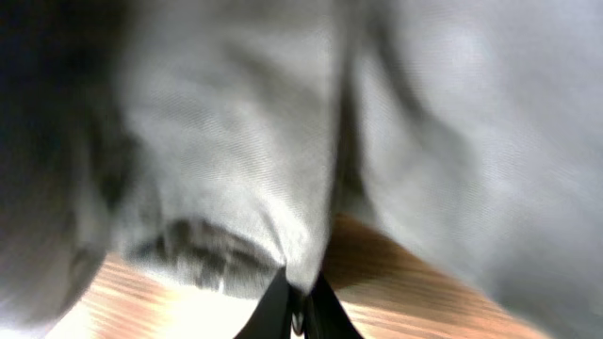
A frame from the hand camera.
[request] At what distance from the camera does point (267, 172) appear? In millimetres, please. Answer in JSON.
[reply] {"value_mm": 103}
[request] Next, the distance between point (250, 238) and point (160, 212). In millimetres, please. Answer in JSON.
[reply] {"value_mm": 45}
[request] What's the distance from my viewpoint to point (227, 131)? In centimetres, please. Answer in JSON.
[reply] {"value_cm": 10.8}
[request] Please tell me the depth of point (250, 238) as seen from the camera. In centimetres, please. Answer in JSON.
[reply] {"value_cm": 10.8}
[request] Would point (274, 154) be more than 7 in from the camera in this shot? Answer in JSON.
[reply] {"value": false}
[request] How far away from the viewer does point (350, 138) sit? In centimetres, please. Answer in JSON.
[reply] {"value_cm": 9.1}
